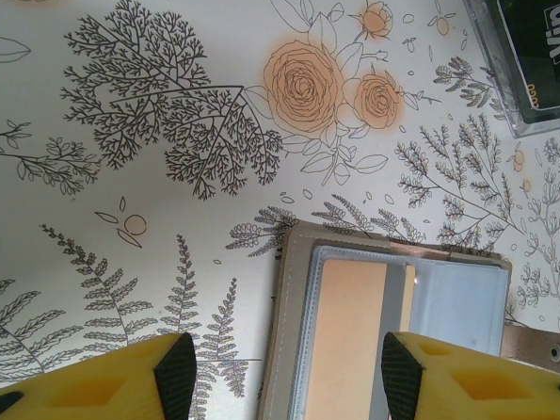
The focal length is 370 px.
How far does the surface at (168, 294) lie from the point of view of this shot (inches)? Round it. ~5 inches.
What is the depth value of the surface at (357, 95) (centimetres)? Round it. ~17 centimetres.
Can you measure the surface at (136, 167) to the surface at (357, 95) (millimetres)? ~105 millimetres.
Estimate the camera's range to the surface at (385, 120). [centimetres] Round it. ~18 centimetres.
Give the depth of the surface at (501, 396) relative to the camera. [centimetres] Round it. ~7 centimetres.
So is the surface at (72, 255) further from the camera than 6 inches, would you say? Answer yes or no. No.
